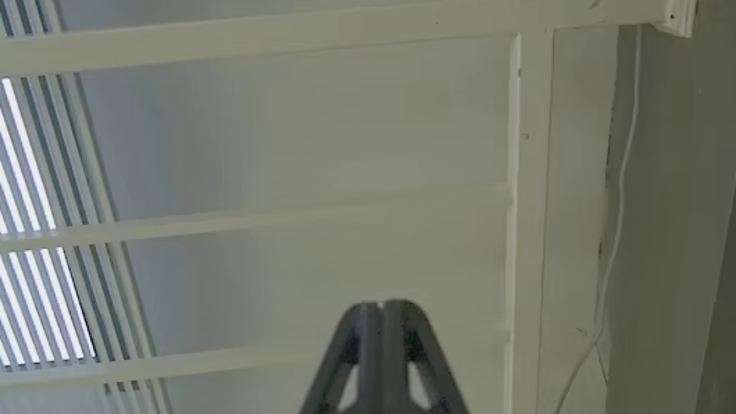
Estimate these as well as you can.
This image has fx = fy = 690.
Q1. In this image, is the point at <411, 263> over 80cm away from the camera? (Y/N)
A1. Y

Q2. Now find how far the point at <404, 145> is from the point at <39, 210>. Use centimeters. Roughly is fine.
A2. My estimate is 51cm.

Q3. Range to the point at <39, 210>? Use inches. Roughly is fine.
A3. 34in from the camera.

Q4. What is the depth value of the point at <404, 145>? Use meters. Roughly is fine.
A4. Roughly 1.03m.

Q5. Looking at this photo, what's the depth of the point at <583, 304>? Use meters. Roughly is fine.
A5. 1.12m or so.

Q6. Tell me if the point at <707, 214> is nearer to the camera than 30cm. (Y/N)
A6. N

